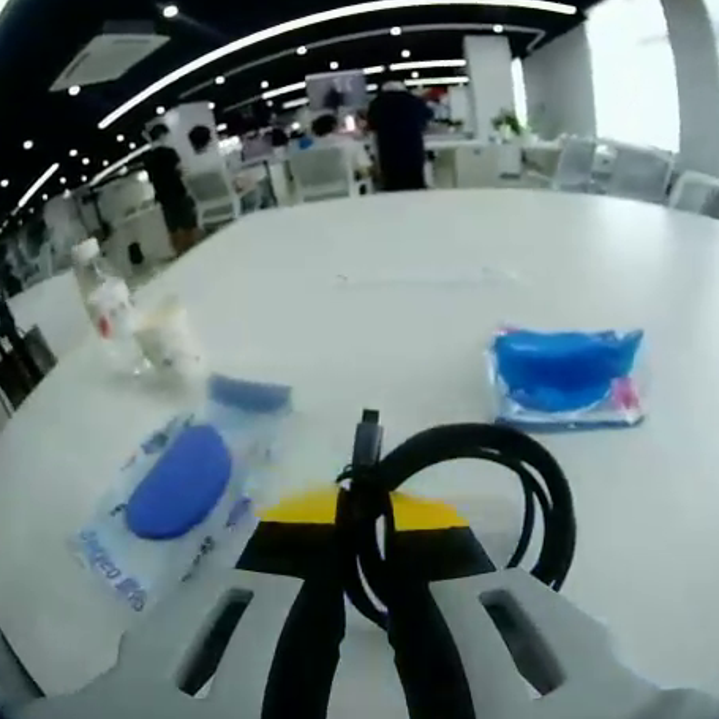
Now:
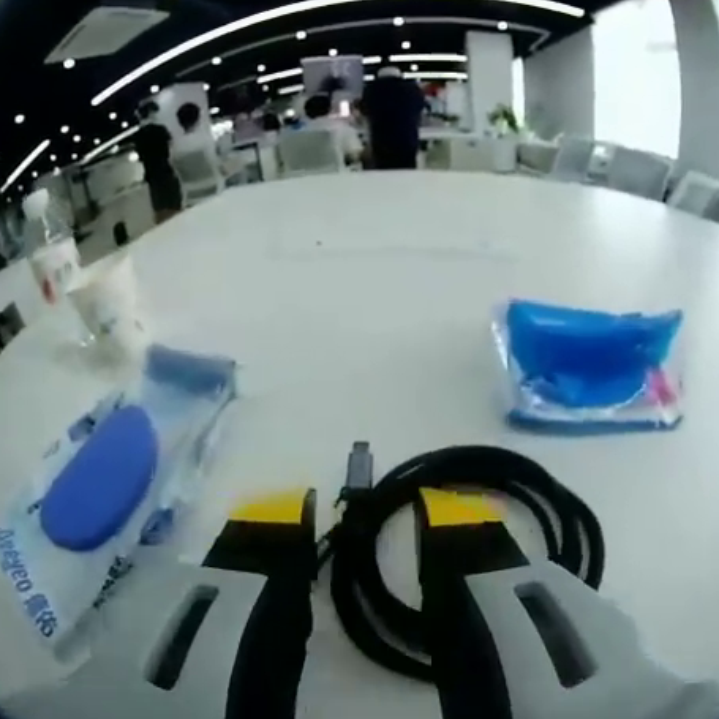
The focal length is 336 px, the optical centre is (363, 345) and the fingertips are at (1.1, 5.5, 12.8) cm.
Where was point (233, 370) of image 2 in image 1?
[289, 393]
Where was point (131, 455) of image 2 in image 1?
[208, 462]
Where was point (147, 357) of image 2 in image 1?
[210, 385]
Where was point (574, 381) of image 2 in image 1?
[549, 391]
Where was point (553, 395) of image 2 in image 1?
[531, 403]
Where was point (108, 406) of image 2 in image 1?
[178, 425]
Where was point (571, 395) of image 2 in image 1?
[546, 403]
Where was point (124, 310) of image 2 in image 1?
[182, 346]
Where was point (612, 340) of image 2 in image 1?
[579, 358]
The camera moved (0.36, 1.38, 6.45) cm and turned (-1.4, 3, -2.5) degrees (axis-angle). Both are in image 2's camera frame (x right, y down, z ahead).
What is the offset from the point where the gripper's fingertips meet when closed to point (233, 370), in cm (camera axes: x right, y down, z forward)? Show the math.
Same point in image 1: (289, 393)
Lens distortion: too large to triangulate
Depth by eye ≈ 18.4 cm
Right of the camera ≈ -7.5 cm
Down from the camera ≈ 1.4 cm
From the fingertips = (right, down, depth) - fingertips = (-7.5, 1.4, 18.4) - (1.1, 5.5, 12.8) = (-8.6, -4.1, 5.6) cm
Between the fingers? no
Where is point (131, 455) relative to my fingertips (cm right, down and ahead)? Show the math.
Same point in image 1: (208, 462)
Lens distortion: too large to triangulate
Depth by eye ≈ 15.2 cm
Right of the camera ≈ -13.3 cm
Down from the camera ≈ 6.4 cm
From the fingertips = (right, down, depth) - fingertips = (-13.3, 6.4, 15.2) - (1.1, 5.5, 12.8) = (-14.4, 0.9, 2.4) cm
Between the fingers? no
